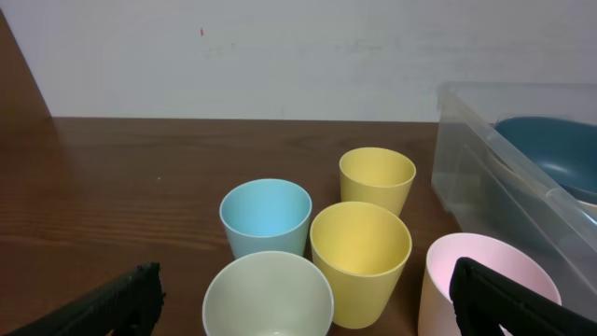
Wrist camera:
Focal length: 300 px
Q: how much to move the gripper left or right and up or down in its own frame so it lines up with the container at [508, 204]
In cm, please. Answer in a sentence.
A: It's 17.0cm right and 6.2cm down in the gripper's frame.
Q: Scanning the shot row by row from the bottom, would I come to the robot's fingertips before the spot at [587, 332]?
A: No.
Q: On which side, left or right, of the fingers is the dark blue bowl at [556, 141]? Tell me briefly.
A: Going by the photo, right.
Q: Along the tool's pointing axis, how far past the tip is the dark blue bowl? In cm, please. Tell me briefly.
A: Still 27.9cm.
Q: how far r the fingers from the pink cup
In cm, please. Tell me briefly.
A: 19.2cm from the fingertips.
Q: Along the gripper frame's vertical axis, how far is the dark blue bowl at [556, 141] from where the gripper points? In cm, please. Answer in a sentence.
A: The gripper should go 6.1cm down.
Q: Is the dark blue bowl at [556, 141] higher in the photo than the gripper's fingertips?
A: Yes.
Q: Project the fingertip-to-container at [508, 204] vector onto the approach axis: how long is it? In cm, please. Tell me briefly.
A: 13.7cm or so.
